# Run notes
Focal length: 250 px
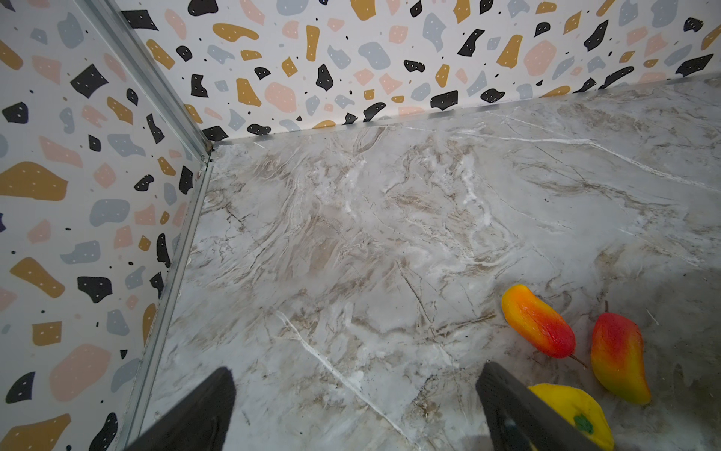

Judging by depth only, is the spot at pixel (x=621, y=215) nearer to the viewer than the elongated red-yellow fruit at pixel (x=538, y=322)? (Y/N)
N
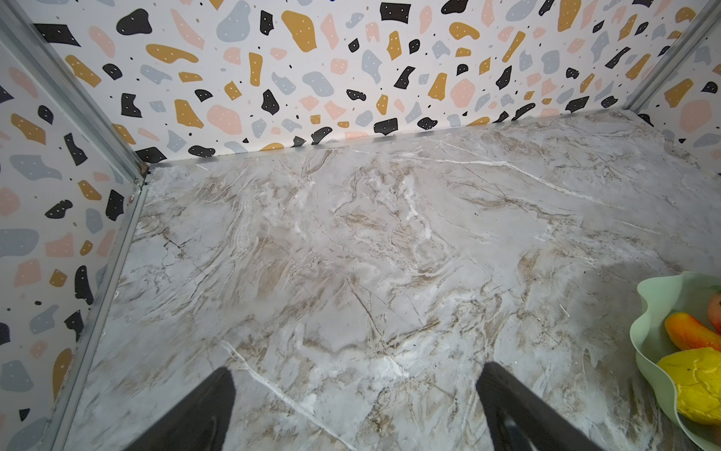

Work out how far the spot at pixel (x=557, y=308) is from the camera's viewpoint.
roughly 35.2 cm
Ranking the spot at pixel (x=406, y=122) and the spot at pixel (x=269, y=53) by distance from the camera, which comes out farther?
the spot at pixel (x=406, y=122)
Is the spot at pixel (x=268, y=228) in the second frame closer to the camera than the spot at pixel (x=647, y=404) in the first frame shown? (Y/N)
N
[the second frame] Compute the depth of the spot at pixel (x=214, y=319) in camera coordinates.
roughly 33.7 cm
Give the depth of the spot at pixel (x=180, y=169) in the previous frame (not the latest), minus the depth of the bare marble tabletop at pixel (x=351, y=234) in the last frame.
9.0 cm
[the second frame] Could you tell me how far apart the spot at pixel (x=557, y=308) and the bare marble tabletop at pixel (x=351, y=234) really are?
roughly 31.2 cm
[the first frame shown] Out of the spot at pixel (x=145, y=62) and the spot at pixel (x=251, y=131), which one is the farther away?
the spot at pixel (x=251, y=131)
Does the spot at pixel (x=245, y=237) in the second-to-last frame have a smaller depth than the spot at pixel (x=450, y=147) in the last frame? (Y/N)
Y
